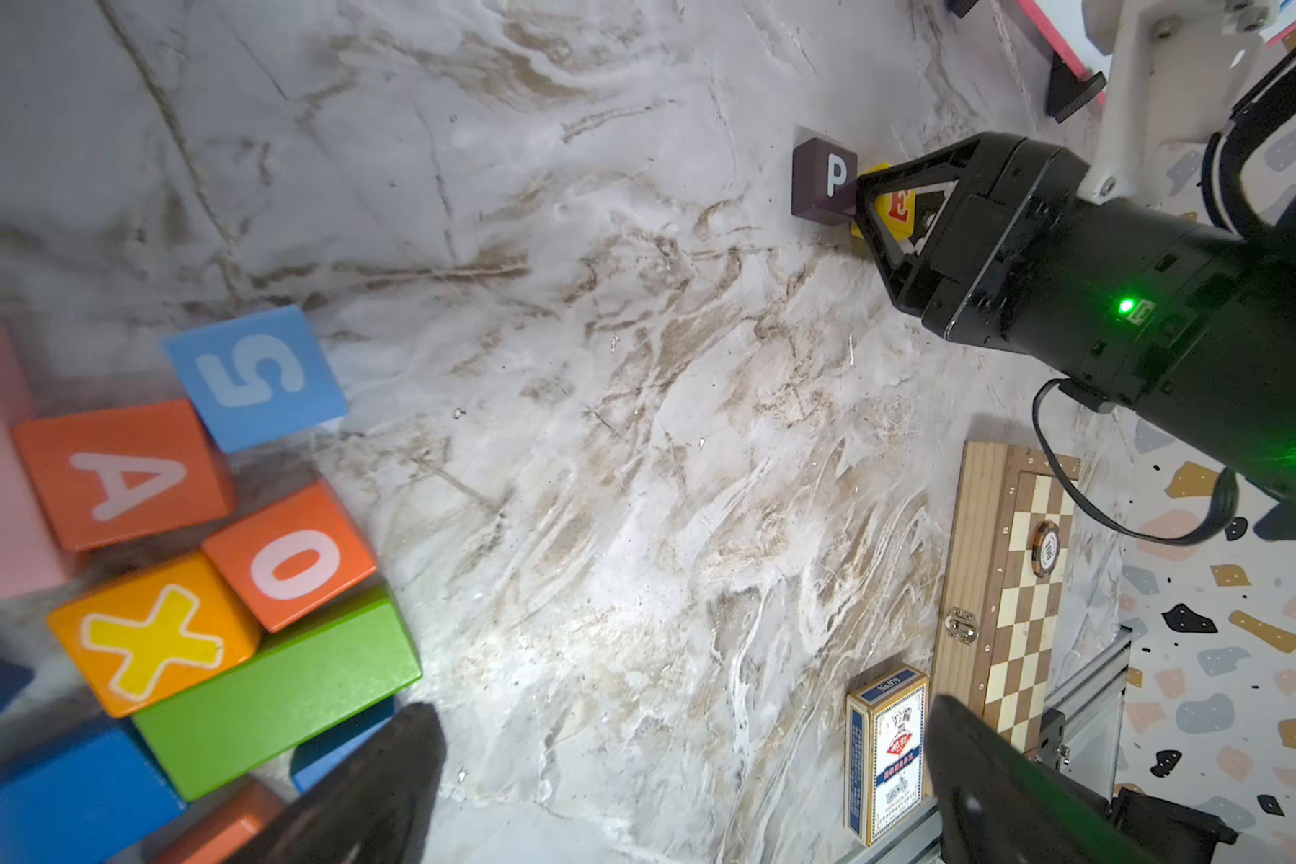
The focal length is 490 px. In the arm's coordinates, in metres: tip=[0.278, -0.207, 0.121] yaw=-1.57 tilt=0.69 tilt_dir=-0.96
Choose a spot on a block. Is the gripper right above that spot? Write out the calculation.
Block: pixel (122, 476)
Going straight down, the gripper lands at: (524, 569)
Gap right in the picture: about -0.098 m
Gap up in the picture: about 0.044 m
Picture right, in the arm's axes = (cos(yaw), sin(yaw)) = (cos(-1.57), sin(-1.57)) = (0.001, -1.000)
Picture up, in the arm's axes = (-sin(yaw), cos(yaw)) = (1.000, 0.001)
Move = gap right * picture right + gap up * picture up = -0.098 * (0.001, -1.000) + 0.044 * (1.000, 0.001) = (0.044, 0.098) m
Target = tip + move = (0.278, -0.207) + (0.044, 0.098) = (0.322, -0.109) m
Distance to move = sqrt(0.044^2 + 0.098^2) = 0.107 m
Lined up (within 0.02 m)? 0.107 >= 0.02, so no
